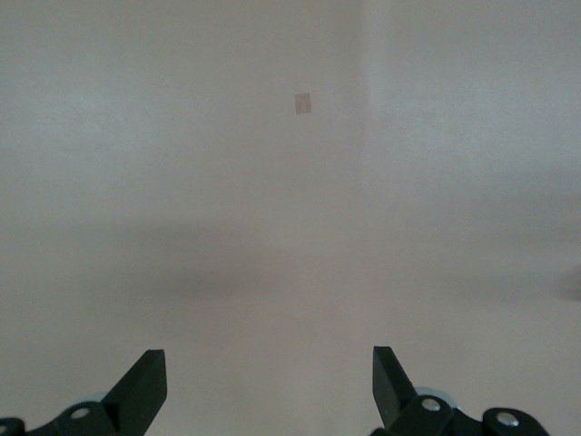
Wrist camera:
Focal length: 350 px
**Question:** Camera distance of the spot at pixel (280, 321) in millimetres? A rough figure will do. Number only.
**Answer:** 604

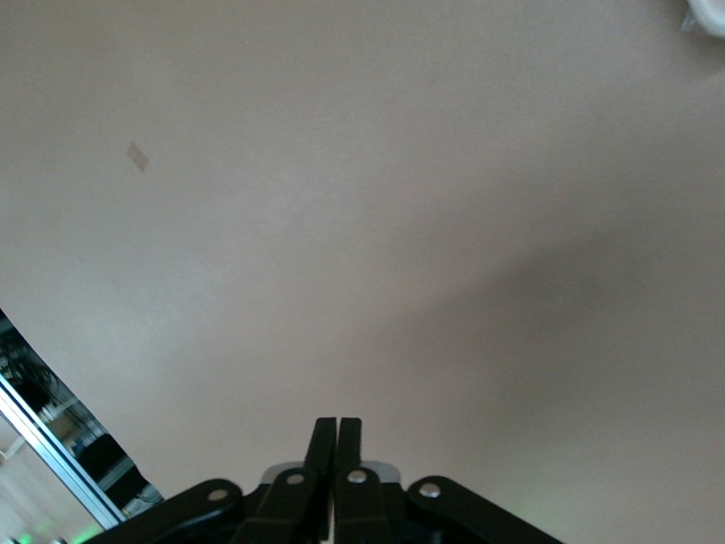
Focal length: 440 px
**Question:** Camera distance of the spot at pixel (117, 400) in millimetres? A rough figure will do. Number only.
**Answer:** 854

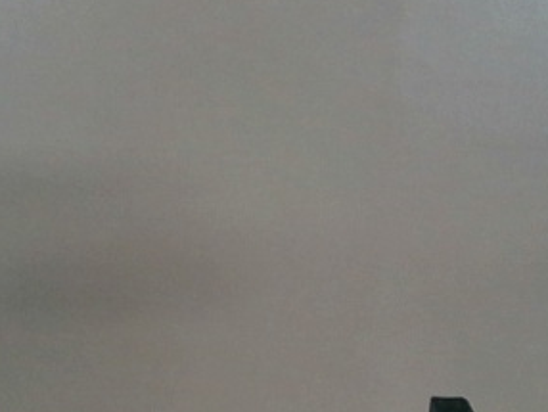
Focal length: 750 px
**Question:** Camera distance of the spot at pixel (481, 112) in millimetres? A rough figure will do. Number only.
**Answer:** 567

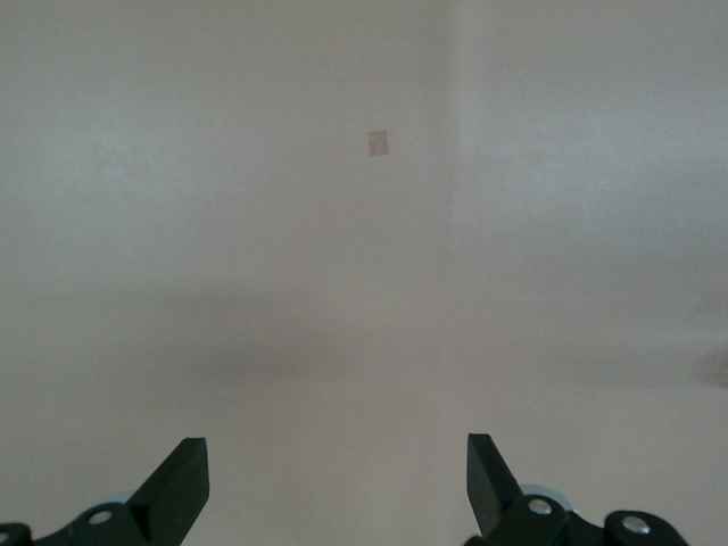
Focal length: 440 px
**Question:** Camera distance of the spot at pixel (561, 101) in millimetres? A rough figure will do. Number only.
**Answer:** 536

